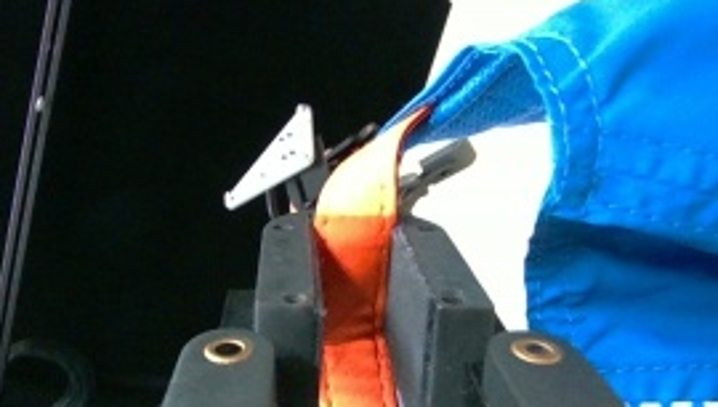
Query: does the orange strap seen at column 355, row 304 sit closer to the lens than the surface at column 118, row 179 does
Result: Yes
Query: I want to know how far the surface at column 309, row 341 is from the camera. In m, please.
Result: 0.080 m
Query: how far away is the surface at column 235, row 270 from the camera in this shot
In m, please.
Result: 1.379 m
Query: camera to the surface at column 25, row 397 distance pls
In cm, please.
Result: 126.6 cm
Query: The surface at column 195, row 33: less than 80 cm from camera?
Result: No
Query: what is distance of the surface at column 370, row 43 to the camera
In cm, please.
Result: 131.6 cm
